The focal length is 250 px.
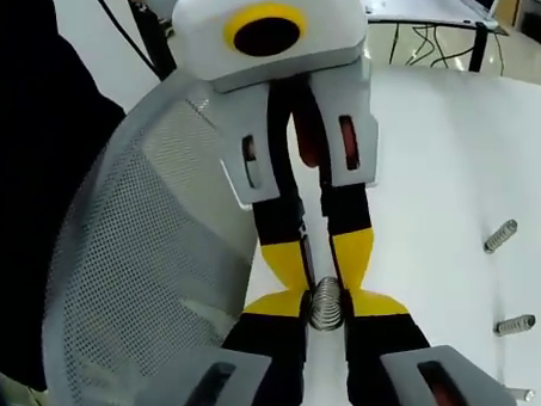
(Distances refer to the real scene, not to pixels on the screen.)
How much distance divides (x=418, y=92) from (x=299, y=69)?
38.9cm

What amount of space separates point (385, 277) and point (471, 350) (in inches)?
4.93

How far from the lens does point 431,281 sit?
210mm

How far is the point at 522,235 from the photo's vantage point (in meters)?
0.189

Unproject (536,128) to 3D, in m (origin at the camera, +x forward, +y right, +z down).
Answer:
(0.250, 0.477, -0.128)

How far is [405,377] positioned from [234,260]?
367 millimetres

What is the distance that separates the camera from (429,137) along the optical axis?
0.307 m

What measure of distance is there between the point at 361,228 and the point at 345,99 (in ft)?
0.207

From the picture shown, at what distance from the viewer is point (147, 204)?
0.270m

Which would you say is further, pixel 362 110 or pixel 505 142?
pixel 505 142

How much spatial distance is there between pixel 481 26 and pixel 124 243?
0.602 m

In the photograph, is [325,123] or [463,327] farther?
[463,327]

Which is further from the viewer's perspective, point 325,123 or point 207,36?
point 325,123

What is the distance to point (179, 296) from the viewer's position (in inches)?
11.67

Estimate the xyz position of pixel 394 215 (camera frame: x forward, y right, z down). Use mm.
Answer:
(262, 139, 16)

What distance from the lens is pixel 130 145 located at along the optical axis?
236mm

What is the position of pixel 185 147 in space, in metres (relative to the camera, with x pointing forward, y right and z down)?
(0.315, -0.114, -0.070)

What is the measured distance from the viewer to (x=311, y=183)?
1.047 feet

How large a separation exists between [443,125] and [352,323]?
0.370 m

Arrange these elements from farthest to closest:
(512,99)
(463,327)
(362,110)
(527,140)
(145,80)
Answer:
(145,80) → (512,99) → (527,140) → (463,327) → (362,110)

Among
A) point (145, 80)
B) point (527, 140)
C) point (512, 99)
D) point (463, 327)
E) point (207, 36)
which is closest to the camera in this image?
point (207, 36)

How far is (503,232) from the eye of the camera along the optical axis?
0.166 meters

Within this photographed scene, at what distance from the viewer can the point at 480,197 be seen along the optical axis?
23.5 centimetres
